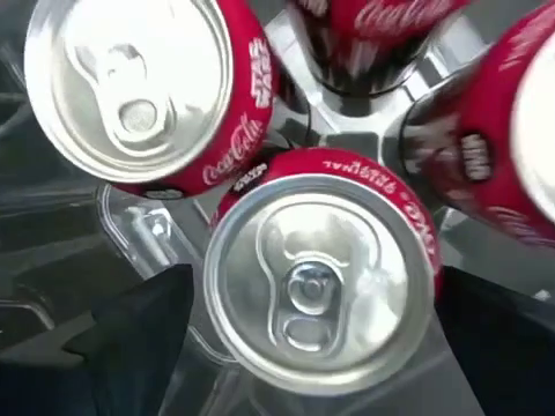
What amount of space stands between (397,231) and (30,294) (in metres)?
0.170

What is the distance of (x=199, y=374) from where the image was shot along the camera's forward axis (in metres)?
0.240

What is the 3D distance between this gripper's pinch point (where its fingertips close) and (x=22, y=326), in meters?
0.141

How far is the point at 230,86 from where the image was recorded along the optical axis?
88 millimetres

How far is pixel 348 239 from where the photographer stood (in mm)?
87

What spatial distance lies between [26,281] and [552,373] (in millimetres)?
197

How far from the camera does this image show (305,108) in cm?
20.5

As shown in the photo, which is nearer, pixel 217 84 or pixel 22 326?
pixel 217 84

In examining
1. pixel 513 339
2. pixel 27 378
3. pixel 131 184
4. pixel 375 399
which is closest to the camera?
pixel 27 378

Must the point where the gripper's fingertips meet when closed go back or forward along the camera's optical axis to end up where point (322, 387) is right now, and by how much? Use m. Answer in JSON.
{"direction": "back", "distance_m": 0.019}

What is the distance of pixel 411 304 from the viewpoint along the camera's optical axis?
87 millimetres

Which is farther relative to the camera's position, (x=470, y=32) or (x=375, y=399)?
(x=375, y=399)

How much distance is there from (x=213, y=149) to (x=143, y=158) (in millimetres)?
17

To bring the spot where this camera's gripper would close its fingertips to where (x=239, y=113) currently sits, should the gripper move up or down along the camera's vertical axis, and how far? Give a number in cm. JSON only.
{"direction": "up", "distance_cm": 4.3}

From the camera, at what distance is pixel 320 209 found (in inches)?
3.44

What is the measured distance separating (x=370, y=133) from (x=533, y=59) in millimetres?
129

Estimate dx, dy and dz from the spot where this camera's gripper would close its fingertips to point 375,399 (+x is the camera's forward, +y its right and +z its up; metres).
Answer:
(0.111, 0.047, -0.094)

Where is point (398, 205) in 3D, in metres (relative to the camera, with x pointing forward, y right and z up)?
(0.086, 0.028, 0.001)

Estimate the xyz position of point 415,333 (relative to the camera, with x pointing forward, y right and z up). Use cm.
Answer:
(8.7, 3.2, -3.0)

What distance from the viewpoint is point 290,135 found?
20.7 centimetres

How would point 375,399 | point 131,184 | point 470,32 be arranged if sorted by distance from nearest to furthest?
point 131,184 < point 470,32 < point 375,399

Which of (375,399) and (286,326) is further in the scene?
(375,399)

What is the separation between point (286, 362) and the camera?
0.303 feet

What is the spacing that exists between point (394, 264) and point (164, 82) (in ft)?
0.226

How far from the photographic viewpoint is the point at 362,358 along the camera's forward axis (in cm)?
9.0

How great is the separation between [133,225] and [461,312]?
0.651 ft

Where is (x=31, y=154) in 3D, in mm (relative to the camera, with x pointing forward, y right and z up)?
(206, -136, 30)
